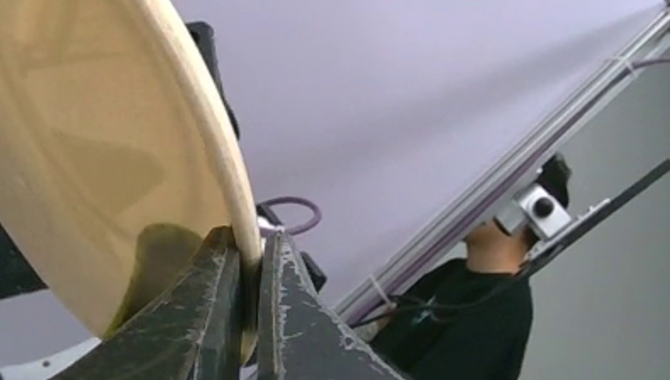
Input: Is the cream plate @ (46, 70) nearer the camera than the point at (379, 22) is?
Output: Yes
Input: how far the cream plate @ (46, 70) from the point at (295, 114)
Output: 69.0cm
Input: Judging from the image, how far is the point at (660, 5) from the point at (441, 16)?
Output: 28.3cm
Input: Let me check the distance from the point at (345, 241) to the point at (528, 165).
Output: 23.6cm
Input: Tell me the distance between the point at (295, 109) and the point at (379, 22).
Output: 14.0cm
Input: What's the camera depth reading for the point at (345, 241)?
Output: 89.0cm
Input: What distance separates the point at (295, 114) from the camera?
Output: 84.6cm
